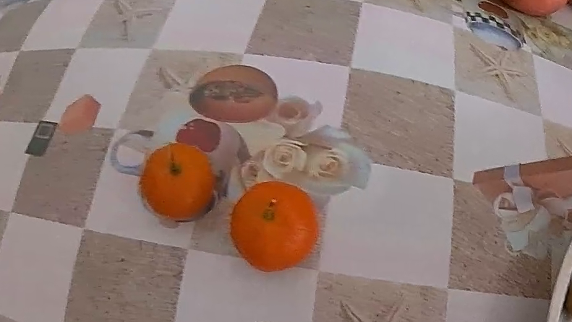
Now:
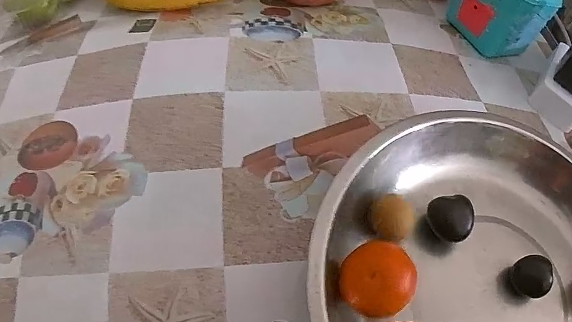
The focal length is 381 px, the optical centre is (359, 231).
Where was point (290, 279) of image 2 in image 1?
[507, 314]
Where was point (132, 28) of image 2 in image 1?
out of view
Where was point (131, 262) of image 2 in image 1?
[347, 264]
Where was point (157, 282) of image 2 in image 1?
[376, 292]
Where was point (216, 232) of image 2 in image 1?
[444, 250]
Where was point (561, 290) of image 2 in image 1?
out of view
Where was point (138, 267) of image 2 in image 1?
[356, 271]
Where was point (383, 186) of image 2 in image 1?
out of view
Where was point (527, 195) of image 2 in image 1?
out of view
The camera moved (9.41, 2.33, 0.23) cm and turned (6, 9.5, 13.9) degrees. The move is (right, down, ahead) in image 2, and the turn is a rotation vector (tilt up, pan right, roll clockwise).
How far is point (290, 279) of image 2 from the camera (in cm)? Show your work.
Same point in image 1: (507, 314)
Lens distortion: too large to triangulate
Estimated depth ≈ 19.8 cm
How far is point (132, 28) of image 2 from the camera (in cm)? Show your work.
Same point in image 1: out of view, so can't triangulate
Estimated depth ≈ 24.7 cm
